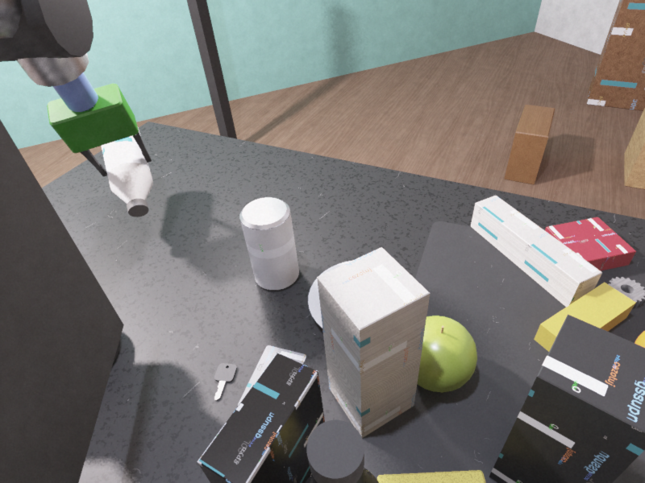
Question: How far into the scene is the box at x=534, y=250, counting from the camera? (Unit: centimeters)
Answer: approximately 58.5 cm

Question: Looking at this photo, what's the depth of the can at x=270, y=242? (Unit: centimeters)
Answer: approximately 56.0 cm

Question: How far away does the spot at pixel x=28, y=219 sit from the point where this was shot? (Unit: centimeters)
Answer: approximately 33.6 cm

Question: how far is the spot at pixel x=86, y=152 from the can at x=270, y=242 in real life
(Unit: centimeters)
Answer: approximately 33.0 cm

Question: Tell me if the spot at pixel x=86, y=152 is farther away than the spot at pixel x=83, y=352.
Answer: yes

Question: Give me the depth of the spot at pixel x=421, y=373. (Unit: centimeters)
Answer: approximately 45.7 cm

